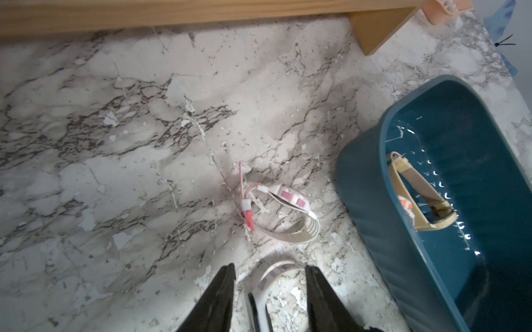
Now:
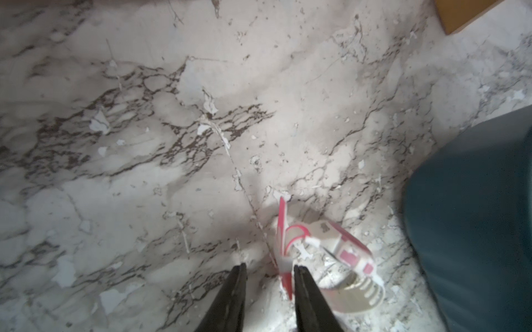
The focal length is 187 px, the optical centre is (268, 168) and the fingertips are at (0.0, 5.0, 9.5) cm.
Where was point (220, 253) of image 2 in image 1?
[200, 208]
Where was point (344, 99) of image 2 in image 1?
[289, 101]
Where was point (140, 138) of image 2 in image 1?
[139, 129]
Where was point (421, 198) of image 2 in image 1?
[344, 166]
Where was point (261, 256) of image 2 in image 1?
[230, 210]
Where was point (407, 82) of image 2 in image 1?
[337, 88]
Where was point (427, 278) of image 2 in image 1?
[357, 227]
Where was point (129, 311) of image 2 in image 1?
[134, 247]
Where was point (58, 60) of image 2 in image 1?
[81, 77]
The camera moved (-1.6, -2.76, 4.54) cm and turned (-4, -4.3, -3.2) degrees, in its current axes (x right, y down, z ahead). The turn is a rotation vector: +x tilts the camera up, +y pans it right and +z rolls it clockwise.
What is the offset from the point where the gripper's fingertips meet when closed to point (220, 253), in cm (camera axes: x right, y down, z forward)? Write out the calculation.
Match in image 1: (200, 208)
Lens distortion: small
With the camera's turn undone = (200, 208) rotated by (4, 4.3, 3.2) degrees = (214, 190)
Shift in y = 190 - 253 = -63 px
Pixels from centre = 190 - 168 = 22 px
Depth = (focal length * move down - pixels from centre * move ahead) / shift = (187 * (-2.76) - 22 * 4.54) / (-63) = (-516.12 - 99.88) / (-63) = -616 / (-63) = 9.8 cm
Right of the camera ~ -2.5 cm
Down from the camera ~ 4.2 cm
From the fingertips = (right, down, depth) - fingertips = (-2.5, 4.2, 9.8) - (0.0, 5.0, 9.5) = (-2.5, -0.8, 0.3) cm
Between the fingers? maybe
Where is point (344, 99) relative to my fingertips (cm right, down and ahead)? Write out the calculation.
Match in image 1: (289, 101)
Lens distortion: small
With the camera's turn undone = (289, 101) rotated by (4, 4.3, 3.2) degrees = (308, 87)
Shift in x = 308 - 344 = -36 px
Pixels from centre = 308 - 268 = 40 px
Depth = (focal length * move right - pixels from centre * move ahead) / shift = (187 * (-1.6) - 40 * 4.54) / (-36) = (-299.2 - 181.6) / (-36) = -480.8 / (-36) = 13.4 cm
Right of the camera ~ 5.5 cm
Down from the camera ~ -4.7 cm
From the fingertips = (right, down, depth) - fingertips = (5.5, -4.7, 13.4) - (0.0, 5.0, 9.5) = (5.5, -9.7, 3.9) cm
Between the fingers? no
